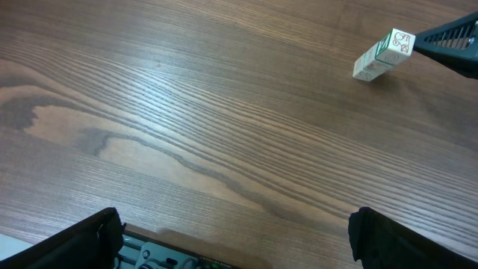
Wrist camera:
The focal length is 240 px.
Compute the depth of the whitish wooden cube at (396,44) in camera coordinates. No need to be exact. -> The range from the camera to the whitish wooden cube at (396,44) is 30 cm.
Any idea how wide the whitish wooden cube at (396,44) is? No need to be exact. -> Measured across, the whitish wooden cube at (396,44) comes to 4 cm.
